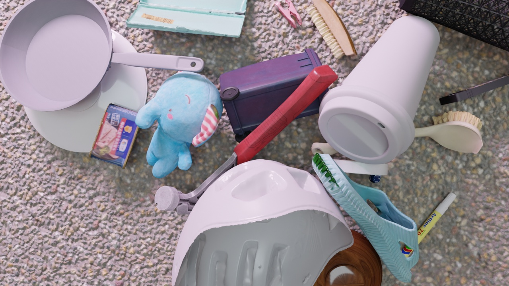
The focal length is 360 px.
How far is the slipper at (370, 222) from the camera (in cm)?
52.9
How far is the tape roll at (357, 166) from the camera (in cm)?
57.8
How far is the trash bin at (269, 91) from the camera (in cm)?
57.5
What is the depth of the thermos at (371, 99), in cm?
53.4
